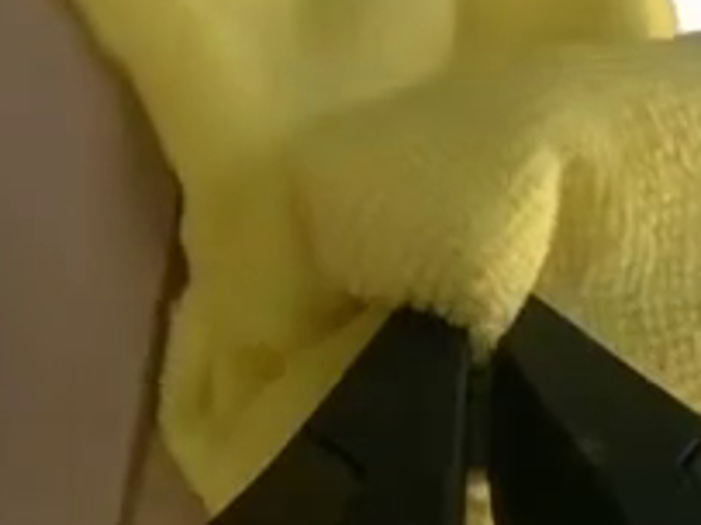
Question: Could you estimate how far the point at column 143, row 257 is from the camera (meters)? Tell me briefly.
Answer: Maybe 0.136m.

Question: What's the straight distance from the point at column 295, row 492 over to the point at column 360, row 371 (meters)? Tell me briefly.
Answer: About 0.019m apart.

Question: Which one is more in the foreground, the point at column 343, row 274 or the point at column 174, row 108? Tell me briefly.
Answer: The point at column 343, row 274 is closer.

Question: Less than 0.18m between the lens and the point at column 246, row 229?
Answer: Yep.

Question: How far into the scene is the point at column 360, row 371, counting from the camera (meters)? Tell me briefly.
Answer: The depth is 0.085m.

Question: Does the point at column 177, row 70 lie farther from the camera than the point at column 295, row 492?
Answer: Yep.

